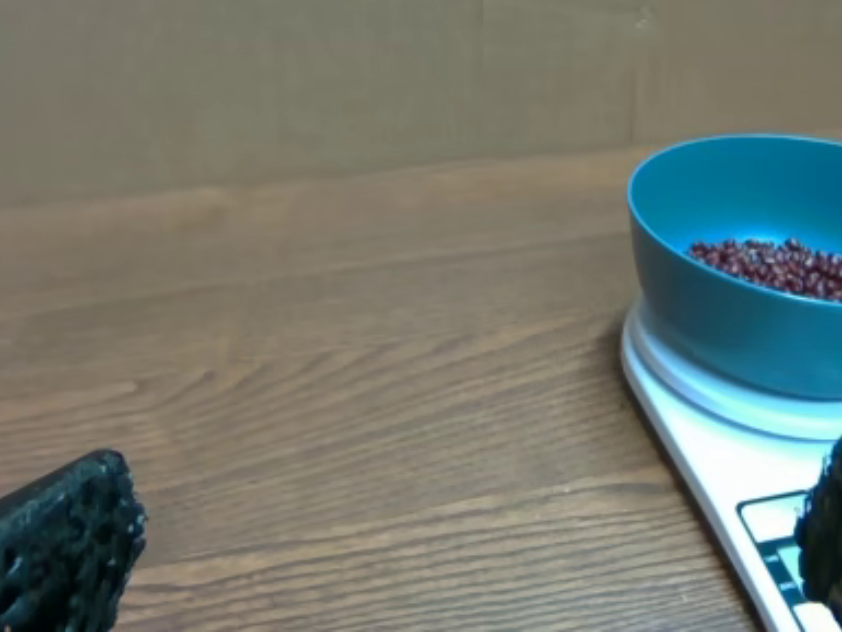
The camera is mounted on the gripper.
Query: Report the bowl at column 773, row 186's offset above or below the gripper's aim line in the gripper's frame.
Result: down by 7.7 centimetres
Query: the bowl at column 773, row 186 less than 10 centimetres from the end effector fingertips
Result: nope
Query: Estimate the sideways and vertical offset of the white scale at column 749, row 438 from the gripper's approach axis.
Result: right by 11.6 centimetres / down by 14.2 centimetres
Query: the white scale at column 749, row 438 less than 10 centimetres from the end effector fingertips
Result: nope
